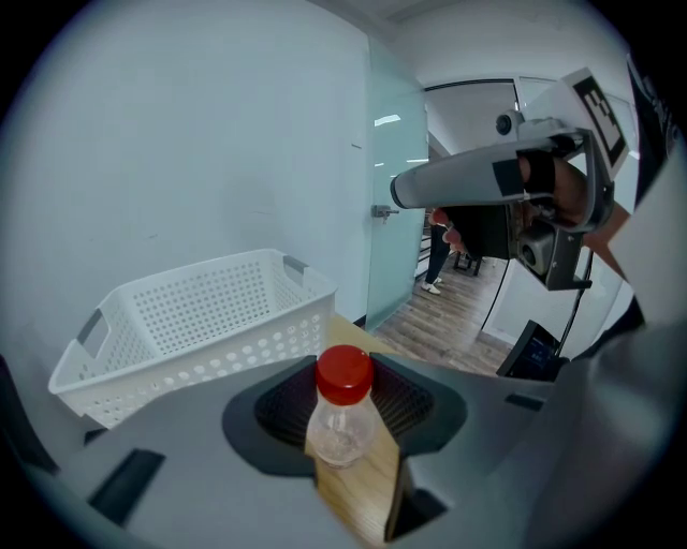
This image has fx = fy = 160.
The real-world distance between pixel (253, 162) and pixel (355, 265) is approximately 89.1 centimeters.
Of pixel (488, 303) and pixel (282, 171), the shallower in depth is pixel (282, 171).
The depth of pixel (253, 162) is 54.9 centimeters.
